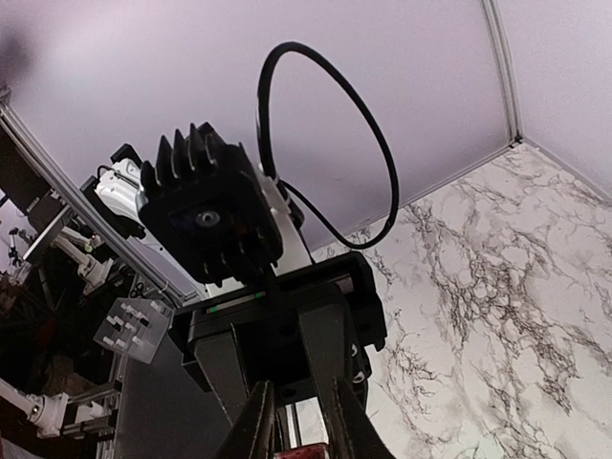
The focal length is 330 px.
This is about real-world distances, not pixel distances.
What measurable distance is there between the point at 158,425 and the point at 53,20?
0.883 metres

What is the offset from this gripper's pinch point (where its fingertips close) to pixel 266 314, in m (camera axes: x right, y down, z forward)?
(-0.015, -0.014, 0.045)

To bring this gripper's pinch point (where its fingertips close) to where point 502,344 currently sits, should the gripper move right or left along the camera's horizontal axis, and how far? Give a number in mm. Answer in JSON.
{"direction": "right", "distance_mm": 308}

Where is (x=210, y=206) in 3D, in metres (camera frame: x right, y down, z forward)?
(-0.026, -0.006, 0.095)

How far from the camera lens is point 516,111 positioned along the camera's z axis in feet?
2.212

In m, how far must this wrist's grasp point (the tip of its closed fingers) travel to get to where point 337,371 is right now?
0.025

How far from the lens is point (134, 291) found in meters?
1.066

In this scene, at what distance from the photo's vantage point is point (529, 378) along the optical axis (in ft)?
1.160

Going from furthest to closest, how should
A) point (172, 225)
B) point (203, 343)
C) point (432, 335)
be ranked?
point (432, 335)
point (203, 343)
point (172, 225)

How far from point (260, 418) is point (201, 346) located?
69 mm

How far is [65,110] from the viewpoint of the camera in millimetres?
546

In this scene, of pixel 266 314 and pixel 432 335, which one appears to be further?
pixel 432 335

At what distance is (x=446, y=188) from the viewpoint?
2.314 ft

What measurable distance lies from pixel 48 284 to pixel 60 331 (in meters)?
0.566

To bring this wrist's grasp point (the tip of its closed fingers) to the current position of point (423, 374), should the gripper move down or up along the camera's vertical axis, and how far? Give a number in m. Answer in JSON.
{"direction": "down", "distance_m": 0.174}

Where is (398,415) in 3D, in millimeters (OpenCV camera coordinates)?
(149, 278, 419)

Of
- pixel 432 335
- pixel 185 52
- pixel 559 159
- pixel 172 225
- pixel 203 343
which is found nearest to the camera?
pixel 172 225

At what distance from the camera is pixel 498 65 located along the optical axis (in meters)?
0.624

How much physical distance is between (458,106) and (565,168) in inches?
11.46

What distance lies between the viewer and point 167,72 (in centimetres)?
55.4

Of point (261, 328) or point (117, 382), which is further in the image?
point (117, 382)

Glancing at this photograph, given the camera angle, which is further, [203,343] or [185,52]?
[185,52]

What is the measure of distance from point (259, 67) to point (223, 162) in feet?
1.880

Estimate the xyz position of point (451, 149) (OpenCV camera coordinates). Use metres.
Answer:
(0.379, -0.191, 0.739)

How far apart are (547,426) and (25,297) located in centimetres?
380.8

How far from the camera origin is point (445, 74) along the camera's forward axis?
0.632 meters

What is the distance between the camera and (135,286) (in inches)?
42.99
